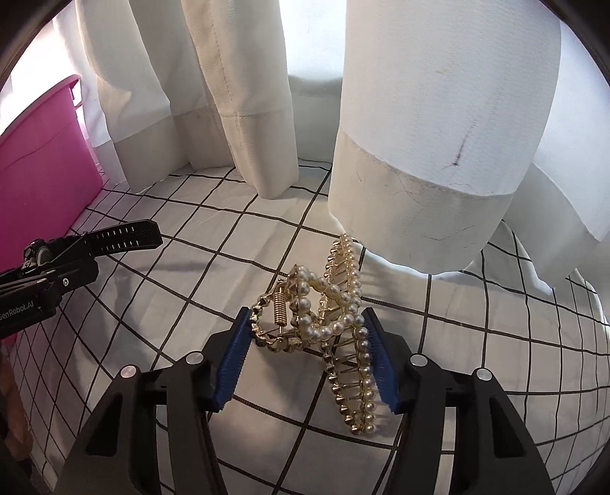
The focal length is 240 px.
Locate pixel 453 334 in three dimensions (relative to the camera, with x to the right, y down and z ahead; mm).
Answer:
(86, 45, 112)

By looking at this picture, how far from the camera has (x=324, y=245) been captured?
15.4cm

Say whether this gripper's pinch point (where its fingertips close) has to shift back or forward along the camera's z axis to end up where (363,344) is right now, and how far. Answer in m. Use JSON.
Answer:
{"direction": "back", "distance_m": 0.034}

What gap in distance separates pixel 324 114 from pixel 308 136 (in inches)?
1.09

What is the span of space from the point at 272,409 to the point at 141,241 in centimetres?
13.4

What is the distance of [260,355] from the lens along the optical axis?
113 mm

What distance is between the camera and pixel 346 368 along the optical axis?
107 millimetres

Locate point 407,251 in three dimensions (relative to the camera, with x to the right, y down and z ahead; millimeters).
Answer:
(58, -4, 125)

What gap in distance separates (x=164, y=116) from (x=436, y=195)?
254 mm

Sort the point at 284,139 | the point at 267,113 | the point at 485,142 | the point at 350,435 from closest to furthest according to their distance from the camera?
the point at 485,142
the point at 350,435
the point at 267,113
the point at 284,139

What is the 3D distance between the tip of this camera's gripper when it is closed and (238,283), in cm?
4.9

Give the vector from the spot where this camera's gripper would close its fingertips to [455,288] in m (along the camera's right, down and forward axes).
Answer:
(0.096, -0.017, 0.000)

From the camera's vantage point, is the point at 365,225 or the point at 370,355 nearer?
the point at 370,355

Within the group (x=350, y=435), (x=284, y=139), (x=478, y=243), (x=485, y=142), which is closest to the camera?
(x=485, y=142)

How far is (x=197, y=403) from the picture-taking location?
0.177ft

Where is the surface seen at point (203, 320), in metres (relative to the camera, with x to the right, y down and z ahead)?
(-0.061, 0.037, 0.125)

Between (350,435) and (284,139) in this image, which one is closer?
(350,435)

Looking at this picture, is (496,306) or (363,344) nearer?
(363,344)

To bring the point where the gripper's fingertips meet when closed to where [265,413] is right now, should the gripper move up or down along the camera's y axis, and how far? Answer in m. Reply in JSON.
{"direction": "down", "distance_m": 0.040}

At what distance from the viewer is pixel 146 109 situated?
0.156m

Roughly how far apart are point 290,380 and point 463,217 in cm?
11.6

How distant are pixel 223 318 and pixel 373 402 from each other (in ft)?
0.306

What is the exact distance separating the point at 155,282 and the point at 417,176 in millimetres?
171

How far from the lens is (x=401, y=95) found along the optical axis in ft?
0.218

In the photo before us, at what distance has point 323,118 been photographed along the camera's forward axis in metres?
0.180

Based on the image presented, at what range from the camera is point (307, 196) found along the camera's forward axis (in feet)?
0.602

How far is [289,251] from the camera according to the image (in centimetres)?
15.2
